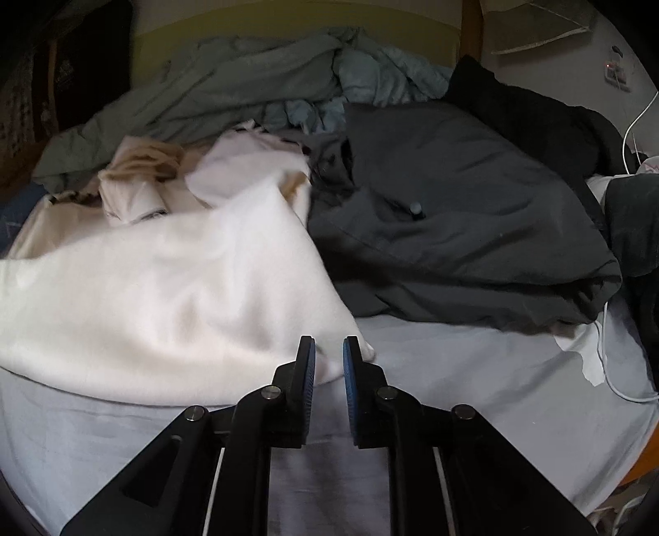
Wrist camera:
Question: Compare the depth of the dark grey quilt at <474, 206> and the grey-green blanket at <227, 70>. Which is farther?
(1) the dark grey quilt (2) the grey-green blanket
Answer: 2

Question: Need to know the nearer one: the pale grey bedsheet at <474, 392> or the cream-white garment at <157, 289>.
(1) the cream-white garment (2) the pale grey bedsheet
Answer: 2

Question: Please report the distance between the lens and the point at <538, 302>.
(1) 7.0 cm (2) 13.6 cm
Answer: 2

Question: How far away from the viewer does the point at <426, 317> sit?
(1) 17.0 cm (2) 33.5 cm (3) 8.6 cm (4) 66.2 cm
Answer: 1

